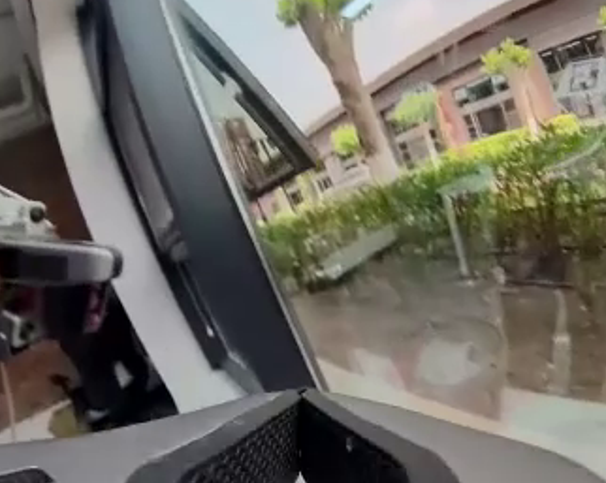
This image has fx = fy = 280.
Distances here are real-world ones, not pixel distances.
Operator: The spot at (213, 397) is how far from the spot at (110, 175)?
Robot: approx. 107.8 cm
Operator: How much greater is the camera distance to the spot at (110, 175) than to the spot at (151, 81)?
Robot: approx. 65.9 cm
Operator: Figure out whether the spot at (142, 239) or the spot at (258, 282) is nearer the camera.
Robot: the spot at (258, 282)
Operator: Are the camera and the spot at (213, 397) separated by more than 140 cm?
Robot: no
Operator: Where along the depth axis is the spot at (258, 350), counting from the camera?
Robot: approx. 56.1 cm
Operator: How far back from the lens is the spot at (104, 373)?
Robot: approx. 128.5 cm
